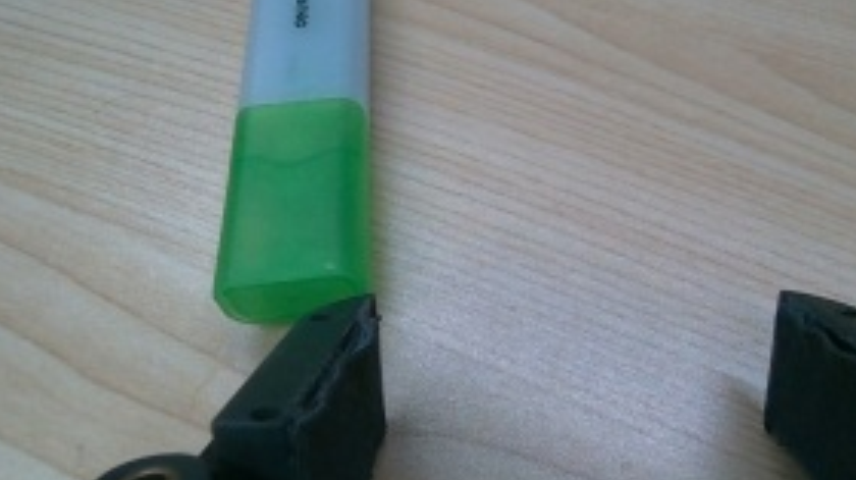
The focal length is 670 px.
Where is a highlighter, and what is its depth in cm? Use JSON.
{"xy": [298, 123], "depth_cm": 12.0}
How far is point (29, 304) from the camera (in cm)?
11.9
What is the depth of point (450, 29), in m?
0.158
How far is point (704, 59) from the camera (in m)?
0.152
